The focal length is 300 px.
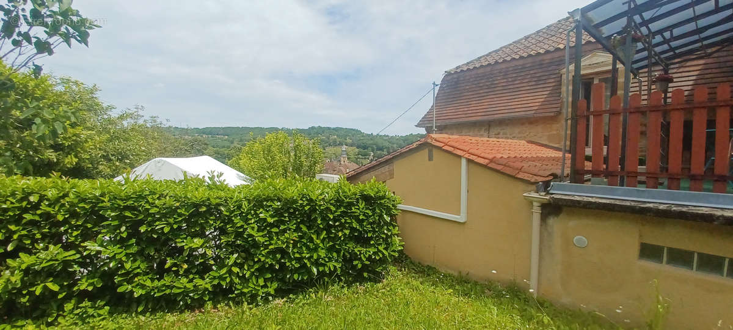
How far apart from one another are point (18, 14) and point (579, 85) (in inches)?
236

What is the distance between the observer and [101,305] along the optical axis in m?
3.98

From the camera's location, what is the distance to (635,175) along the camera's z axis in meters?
3.67

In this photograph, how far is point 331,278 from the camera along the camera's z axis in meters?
5.04

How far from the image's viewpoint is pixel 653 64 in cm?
630

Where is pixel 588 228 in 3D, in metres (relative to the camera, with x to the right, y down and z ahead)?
(3.06, 0.87, 4.09)

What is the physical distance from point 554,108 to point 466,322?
6.71m

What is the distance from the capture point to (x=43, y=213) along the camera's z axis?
3781 millimetres

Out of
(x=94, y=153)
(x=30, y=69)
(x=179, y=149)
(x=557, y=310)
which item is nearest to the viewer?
(x=30, y=69)

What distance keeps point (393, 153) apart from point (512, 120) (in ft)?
14.5

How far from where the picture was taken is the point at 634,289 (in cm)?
381

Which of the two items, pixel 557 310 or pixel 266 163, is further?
pixel 266 163

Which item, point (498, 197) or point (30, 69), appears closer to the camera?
point (30, 69)

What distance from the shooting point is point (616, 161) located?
3.84 metres

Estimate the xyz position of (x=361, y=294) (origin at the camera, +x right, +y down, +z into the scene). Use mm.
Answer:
(-87, 2163, 4965)

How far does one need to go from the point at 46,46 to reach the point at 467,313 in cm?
518

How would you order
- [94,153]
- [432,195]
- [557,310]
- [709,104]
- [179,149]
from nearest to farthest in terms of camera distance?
1. [709,104]
2. [557,310]
3. [432,195]
4. [94,153]
5. [179,149]

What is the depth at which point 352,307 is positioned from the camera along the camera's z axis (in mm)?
4363

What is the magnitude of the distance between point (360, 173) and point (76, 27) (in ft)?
19.6

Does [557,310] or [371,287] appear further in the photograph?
[371,287]

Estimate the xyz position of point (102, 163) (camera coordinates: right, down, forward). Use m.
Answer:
(-9.32, -0.05, 10.49)

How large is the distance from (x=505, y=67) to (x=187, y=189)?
376 inches

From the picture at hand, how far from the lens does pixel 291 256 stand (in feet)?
15.4
